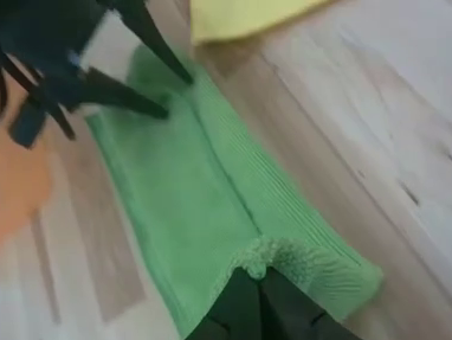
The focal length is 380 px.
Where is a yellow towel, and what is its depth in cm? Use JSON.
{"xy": [226, 19], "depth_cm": 30.8}
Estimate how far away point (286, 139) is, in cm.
25.1
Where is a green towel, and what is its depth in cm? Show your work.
Pixel: (221, 215)
Opposite edges: (148, 267), (270, 159)
Apparent size = √((270 - 148)² + (267 - 159)²) = 163 px
Actual size ≈ 11.8 cm
Depth = focal length · actual size / apparent size = 380 · 11.8 / 163 = 27.5 cm
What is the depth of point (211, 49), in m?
0.312
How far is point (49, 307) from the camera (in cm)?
33.2
